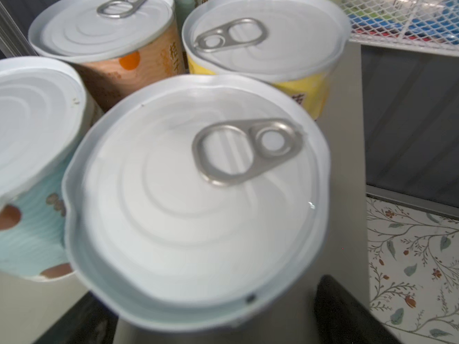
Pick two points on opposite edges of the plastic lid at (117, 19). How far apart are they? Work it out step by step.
Real span ~ 7.3 cm
Edge pixels: (28, 39), (173, 8)
Span in the image = sqrt((173 - 28)**2 + (39 - 8)**2) = 148 px
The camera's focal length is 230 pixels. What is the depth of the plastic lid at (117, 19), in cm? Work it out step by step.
Depth = focal length * real span / span in the image = 230 * 7.3 / 148 = 11.3 cm
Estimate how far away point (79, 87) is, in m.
0.093
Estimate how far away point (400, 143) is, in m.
0.425
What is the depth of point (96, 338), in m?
0.082
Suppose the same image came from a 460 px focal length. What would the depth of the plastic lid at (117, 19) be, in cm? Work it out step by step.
Depth = focal length * real span / span in the image = 460 * 7.3 / 148 = 22.7 cm
